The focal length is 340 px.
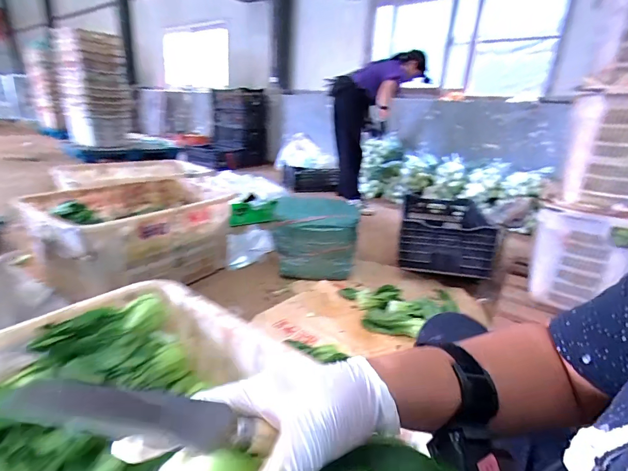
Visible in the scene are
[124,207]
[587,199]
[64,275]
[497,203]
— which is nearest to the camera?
[587,199]

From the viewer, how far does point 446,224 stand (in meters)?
1.871

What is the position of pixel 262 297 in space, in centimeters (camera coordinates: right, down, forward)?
(-20.6, 24.7, 135.3)

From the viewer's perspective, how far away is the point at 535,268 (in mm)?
1206

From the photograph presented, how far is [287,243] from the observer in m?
1.430

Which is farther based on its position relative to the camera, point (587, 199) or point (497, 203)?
point (497, 203)

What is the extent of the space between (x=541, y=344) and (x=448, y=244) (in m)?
1.199

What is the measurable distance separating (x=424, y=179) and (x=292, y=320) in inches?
78.77

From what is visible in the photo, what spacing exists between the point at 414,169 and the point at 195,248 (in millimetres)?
2033

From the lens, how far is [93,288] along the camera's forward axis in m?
1.005

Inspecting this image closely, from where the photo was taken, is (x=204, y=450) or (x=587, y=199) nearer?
(x=204, y=450)

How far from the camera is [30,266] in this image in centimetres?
141.7

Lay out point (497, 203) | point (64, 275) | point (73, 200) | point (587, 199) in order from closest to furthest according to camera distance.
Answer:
point (587, 199)
point (64, 275)
point (73, 200)
point (497, 203)

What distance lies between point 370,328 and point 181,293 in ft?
2.267

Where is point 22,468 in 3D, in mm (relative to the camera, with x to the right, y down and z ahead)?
(-397, 317, 466)

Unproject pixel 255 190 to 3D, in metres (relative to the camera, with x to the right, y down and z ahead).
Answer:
(-0.370, -0.285, 2.154)

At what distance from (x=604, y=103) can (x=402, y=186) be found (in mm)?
1904

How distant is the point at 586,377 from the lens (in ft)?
0.892

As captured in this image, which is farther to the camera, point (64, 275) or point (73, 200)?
point (73, 200)

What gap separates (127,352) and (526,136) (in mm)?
2781

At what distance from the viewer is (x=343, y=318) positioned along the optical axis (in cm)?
124.2

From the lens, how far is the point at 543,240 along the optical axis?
1184 millimetres

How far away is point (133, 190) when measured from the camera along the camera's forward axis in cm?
151.2
